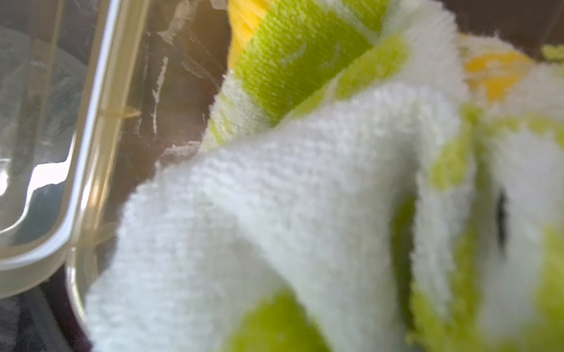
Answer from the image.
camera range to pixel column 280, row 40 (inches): 3
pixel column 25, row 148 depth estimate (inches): 6
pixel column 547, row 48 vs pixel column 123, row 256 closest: pixel column 123, row 256
